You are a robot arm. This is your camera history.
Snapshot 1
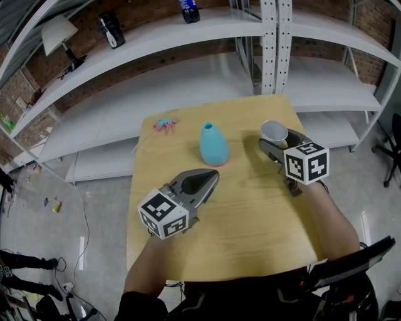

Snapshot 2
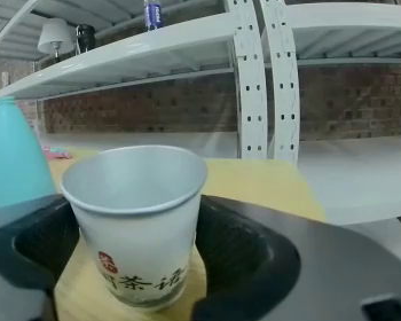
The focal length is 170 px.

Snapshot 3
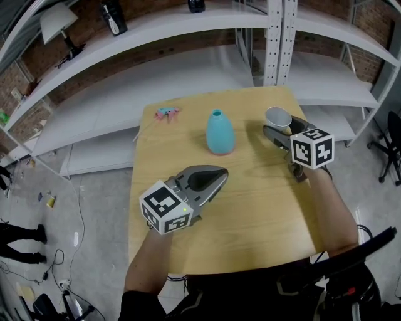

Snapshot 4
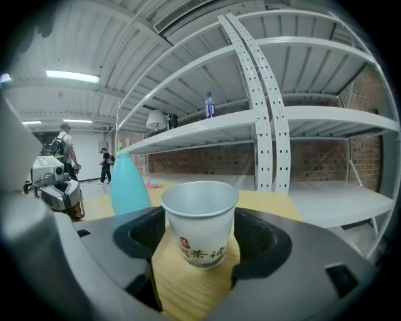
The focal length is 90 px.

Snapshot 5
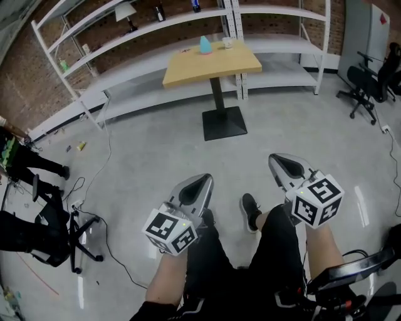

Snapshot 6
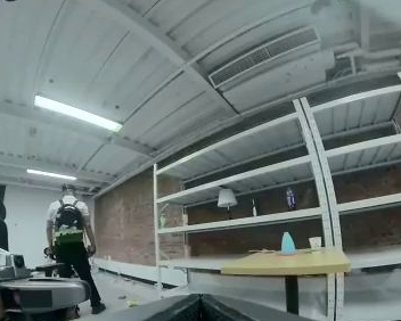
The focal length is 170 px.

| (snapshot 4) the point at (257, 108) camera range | 282 millimetres |
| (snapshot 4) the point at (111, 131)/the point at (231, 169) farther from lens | the point at (111, 131) |
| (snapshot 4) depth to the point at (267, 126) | 273 millimetres |
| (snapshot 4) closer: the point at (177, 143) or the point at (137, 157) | the point at (177, 143) |
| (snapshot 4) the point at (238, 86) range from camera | 627 millimetres |
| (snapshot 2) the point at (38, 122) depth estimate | 1230 millimetres |
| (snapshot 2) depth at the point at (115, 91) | 1077 millimetres |
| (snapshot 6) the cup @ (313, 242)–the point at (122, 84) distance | 2663 millimetres |
